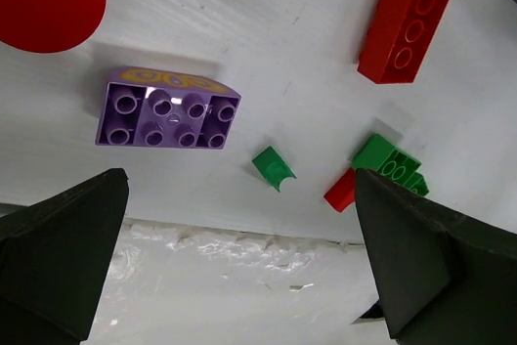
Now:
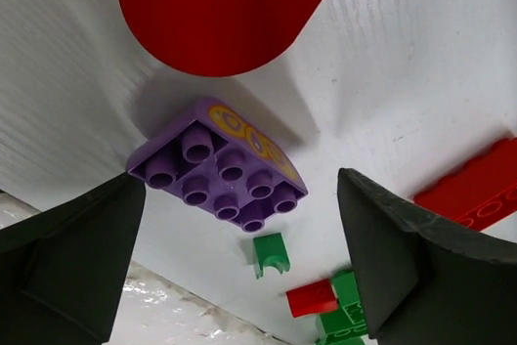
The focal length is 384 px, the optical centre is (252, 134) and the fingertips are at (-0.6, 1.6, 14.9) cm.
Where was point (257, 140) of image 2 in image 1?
[176, 78]
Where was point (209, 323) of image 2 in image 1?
[280, 253]
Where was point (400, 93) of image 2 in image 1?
out of view
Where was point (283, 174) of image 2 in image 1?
[210, 91]
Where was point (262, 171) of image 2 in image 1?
[188, 96]
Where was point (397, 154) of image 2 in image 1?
[308, 33]
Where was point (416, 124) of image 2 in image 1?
[300, 1]
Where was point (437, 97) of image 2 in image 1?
out of view
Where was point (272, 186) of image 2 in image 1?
[204, 103]
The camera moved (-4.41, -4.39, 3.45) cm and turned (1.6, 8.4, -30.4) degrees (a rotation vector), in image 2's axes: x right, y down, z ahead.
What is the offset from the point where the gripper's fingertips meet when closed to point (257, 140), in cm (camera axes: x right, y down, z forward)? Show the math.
Same point in image 1: (176, 78)
Lens distortion: small
Without the rotation = (176, 78) rotated by (-1.6, -8.4, 30.4) degrees = (156, 40)
Disparity in x = 156 - 257 = -101 px
Pixels from centre = 156 - 252 = -96 px
Depth = (focal length · move right - pixels from centre · move ahead) / disparity = (384 · (-4.41) - (-96) · 3.45) / (-101) = (-1693.44 - (-331.2)) / (-101) = -1362.24 / (-101) = 13.5 cm
Right of the camera = (x - centre x) · depth / focal length = (257 - 252) · 13.5 / 384 = 0.2 cm
Down from the camera = (y - centre y) · depth / focal length = (140 - 134) · 13.5 / 384 = 0.2 cm
Offset = (right, down, depth) - fingertips = (0.2, 0.2, 13.5) - (-0.6, 1.6, 14.9) = (0.8, -1.4, -1.4) cm
Between the fingers? no
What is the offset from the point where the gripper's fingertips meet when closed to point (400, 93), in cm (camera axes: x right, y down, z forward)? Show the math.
Same point in image 1: out of view, so can't triangulate
Estimated depth ≈ 14.7 cm
Right of the camera = (x - centre x) · depth / focal length = (400 - 252) · 14.7 / 384 = 5.7 cm
Down from the camera = (y - centre y) · depth / focal length = (93 - 134) · 14.7 / 384 = -1.6 cm
Offset = (right, down, depth) - fingertips = (5.7, -1.6, 14.7) - (-0.6, 1.6, 14.9) = (6.3, -3.2, -0.2) cm
Between the fingers? no
